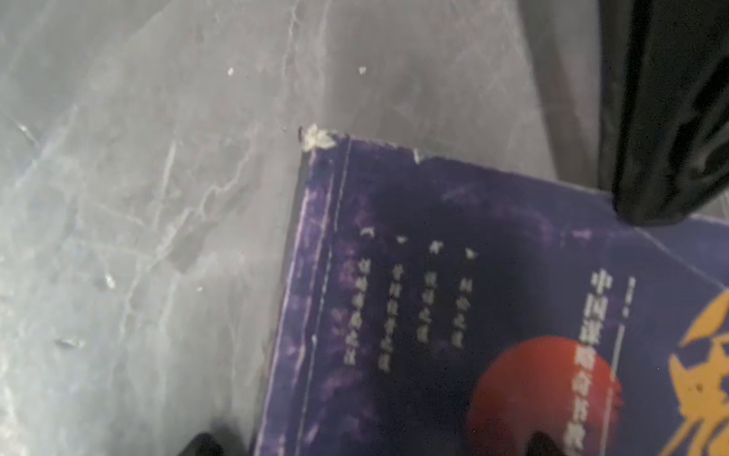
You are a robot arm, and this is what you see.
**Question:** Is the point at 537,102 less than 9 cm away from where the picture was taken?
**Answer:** No

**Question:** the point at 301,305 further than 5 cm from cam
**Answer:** Yes

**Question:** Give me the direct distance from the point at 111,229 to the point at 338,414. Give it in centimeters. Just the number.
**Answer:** 5.9

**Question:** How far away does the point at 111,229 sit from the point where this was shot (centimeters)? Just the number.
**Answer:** 8.8

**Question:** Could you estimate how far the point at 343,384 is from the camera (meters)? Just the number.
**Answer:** 0.098

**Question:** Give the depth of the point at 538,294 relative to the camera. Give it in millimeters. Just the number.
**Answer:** 106

